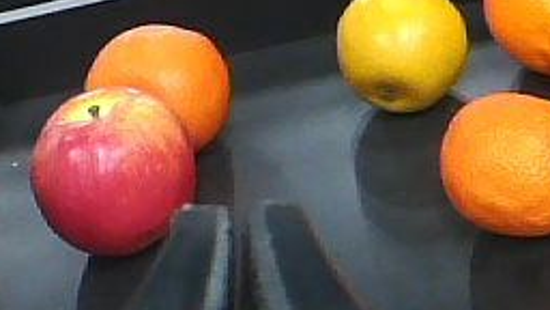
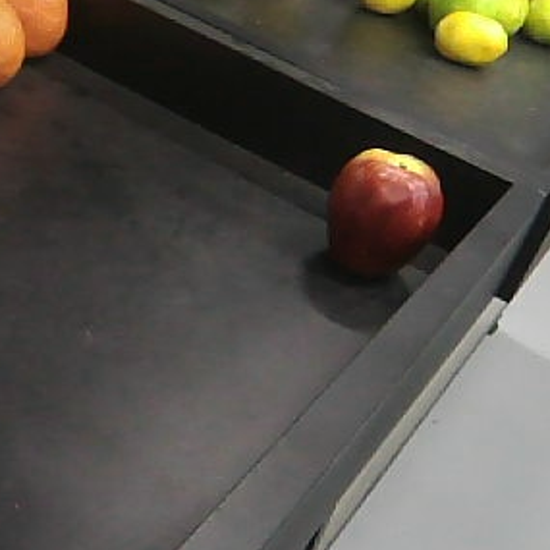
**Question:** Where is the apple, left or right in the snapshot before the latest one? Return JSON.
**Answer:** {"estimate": "left"}

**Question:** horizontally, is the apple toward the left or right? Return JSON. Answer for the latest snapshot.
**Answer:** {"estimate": "right"}

